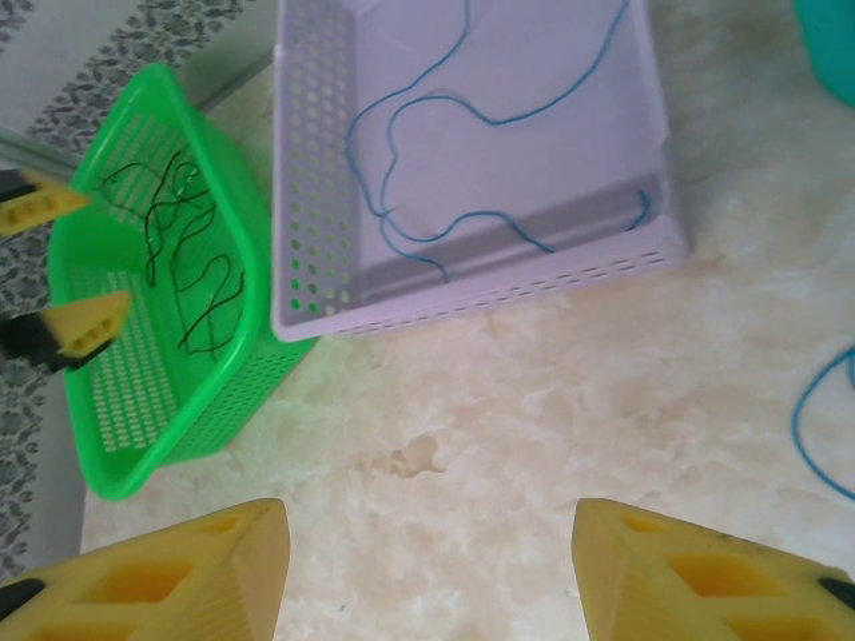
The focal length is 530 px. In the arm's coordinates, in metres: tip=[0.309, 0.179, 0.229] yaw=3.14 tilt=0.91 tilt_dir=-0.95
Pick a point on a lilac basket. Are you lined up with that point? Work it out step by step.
Lilac basket: pixel (568, 170)
Spot straight below the gripper: (687, 477)
Offset right in the image: about -0.046 m
Offset up in the image: about 0.186 m
Image right, in the arm's axes = (cos(yaw), sin(yaw)) = (cos(3.14), sin(3.14)) = (-1.000, 0.002)
Image up, in the arm's axes = (-sin(yaw), cos(yaw)) = (-0.002, -1.000)
Move = offset right * image right + offset up * image up = -0.046 * (-1.000, 0.002) + 0.186 * (-0.002, -1.000) = (0.046, -0.186) m
Target = tip + move = (0.309, 0.179) + (0.046, -0.186) = (0.355, -0.007) m
Distance to move = sqrt(0.046^2 + (-0.186)^2) = 0.192 m
Lined up (within 0.02 m)? 0.192 >= 0.02, so no
